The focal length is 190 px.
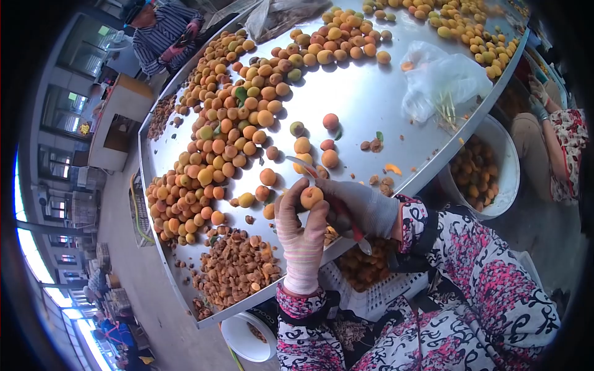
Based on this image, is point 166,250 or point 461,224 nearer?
point 461,224

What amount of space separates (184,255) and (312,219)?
0.566 m

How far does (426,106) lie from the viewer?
346mm

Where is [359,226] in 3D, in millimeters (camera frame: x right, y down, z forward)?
(81, 54, 272)

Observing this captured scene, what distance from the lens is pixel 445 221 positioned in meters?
0.220

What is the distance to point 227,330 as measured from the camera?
0.638 m

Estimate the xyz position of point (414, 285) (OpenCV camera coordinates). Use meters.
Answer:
(0.328, 0.287, 0.449)

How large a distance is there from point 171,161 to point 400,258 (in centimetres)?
82.8

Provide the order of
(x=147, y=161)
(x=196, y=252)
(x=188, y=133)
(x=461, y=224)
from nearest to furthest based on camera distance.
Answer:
(x=461, y=224)
(x=196, y=252)
(x=188, y=133)
(x=147, y=161)

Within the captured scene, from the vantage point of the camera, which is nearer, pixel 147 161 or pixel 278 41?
pixel 278 41

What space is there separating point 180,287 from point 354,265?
676mm

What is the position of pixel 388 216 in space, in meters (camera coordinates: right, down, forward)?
(0.115, 0.036, 0.241)

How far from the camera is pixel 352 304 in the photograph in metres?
0.583

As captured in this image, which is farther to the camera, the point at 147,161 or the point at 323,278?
the point at 147,161

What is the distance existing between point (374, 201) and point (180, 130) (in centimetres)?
78.2

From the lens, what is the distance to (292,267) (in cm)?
26.3

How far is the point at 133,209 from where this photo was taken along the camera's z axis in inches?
41.57

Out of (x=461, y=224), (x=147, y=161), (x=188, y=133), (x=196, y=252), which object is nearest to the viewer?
(x=461, y=224)

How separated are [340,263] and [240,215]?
0.468m

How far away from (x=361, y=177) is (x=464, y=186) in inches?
15.10

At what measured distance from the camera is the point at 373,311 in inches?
18.91

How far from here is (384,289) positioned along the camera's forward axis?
0.577 metres

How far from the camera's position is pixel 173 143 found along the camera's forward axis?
0.647 meters
